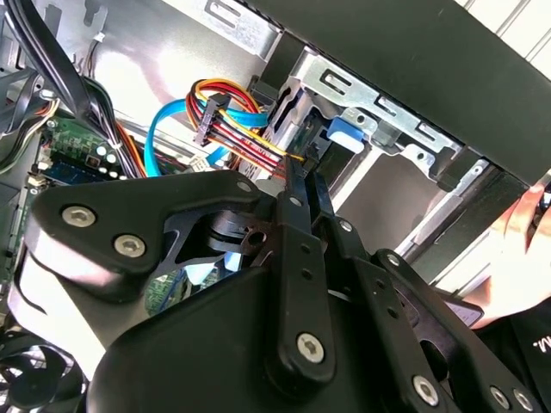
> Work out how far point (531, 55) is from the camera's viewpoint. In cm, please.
29.3 cm
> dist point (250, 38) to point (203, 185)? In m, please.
0.057 m
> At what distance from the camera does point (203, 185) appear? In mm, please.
101 mm
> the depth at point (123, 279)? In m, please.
0.066 m
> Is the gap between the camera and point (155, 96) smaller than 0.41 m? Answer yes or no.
Yes
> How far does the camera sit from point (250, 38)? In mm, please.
119 mm
